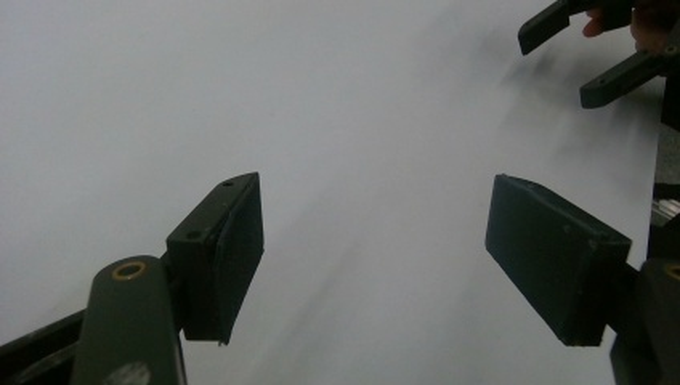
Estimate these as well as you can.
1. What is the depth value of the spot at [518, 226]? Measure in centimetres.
9.1
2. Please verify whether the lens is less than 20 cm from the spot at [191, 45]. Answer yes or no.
No
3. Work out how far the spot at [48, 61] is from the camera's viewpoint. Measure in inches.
8.8
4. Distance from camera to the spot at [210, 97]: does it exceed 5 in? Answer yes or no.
Yes
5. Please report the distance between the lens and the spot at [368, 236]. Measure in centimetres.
19.5
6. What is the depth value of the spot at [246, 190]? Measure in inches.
3.5
